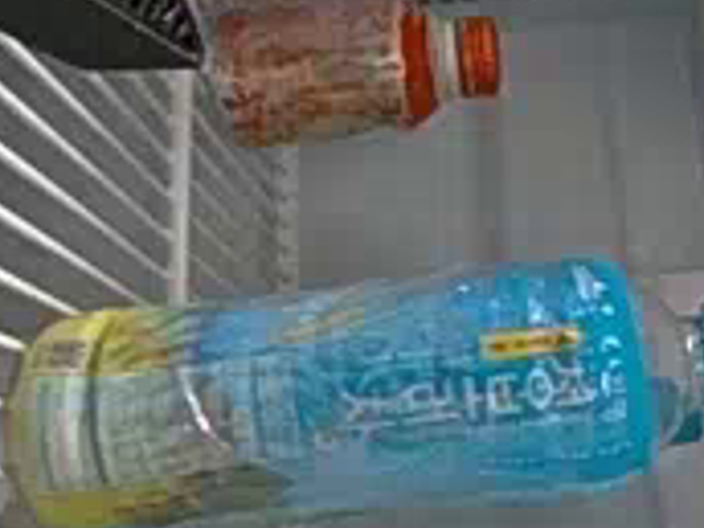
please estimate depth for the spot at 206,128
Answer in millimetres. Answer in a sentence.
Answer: It's 424mm away.
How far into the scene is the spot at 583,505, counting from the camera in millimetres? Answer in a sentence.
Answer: I'd estimate 489mm.
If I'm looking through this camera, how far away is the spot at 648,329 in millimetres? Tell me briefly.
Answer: 220mm.
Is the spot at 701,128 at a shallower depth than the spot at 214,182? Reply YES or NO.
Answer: NO
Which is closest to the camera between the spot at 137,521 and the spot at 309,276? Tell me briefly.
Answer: The spot at 137,521, I think.
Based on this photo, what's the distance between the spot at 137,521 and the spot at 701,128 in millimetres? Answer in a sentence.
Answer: The distance is about 438mm.
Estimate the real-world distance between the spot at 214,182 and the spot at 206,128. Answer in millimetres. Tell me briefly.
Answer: Around 25mm, point to point.
